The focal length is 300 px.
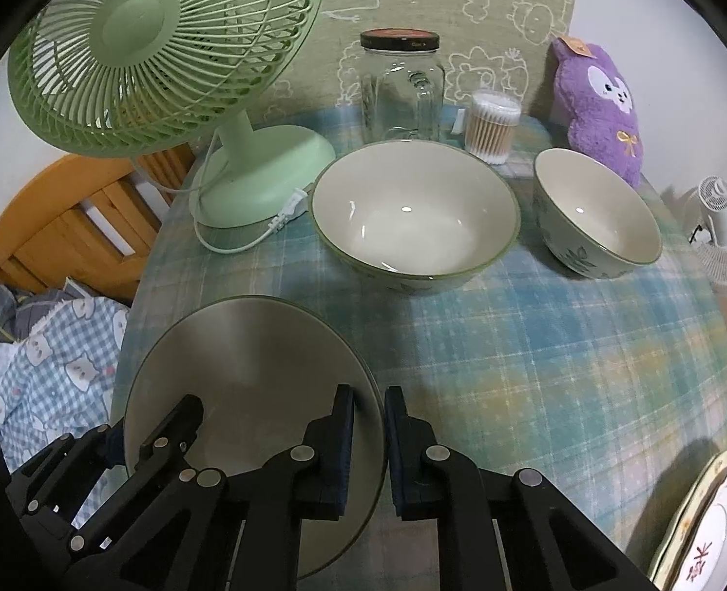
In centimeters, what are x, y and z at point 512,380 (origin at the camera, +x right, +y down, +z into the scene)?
(9.8, 5.5, 17.5)

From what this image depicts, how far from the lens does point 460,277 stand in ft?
0.462

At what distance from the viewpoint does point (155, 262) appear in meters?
0.254

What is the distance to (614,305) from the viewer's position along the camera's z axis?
19.6cm

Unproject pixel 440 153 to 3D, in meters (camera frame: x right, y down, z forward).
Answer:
(0.055, -0.104, 0.197)

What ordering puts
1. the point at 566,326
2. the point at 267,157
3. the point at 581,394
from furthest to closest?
the point at 267,157
the point at 566,326
the point at 581,394

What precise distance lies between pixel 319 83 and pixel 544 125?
1.089 feet

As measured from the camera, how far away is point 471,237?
200 millimetres

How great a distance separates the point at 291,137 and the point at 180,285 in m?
0.203

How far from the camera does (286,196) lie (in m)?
0.262

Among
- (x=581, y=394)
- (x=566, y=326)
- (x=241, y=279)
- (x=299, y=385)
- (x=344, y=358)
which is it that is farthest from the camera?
(x=241, y=279)

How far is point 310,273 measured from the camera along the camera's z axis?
0.230 m

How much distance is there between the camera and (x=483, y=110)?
9.64 inches

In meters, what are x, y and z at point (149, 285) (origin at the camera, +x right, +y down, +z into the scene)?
(-0.208, -0.013, 0.239)

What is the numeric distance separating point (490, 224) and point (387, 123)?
152 mm

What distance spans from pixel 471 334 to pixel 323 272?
119mm

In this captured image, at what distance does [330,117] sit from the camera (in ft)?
1.152

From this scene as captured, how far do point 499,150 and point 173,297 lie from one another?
1.178ft

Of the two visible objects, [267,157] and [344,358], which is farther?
[267,157]

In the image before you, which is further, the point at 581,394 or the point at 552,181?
the point at 552,181

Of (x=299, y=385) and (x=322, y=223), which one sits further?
(x=322, y=223)

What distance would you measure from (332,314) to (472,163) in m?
0.146

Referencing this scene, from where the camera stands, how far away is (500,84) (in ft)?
1.035
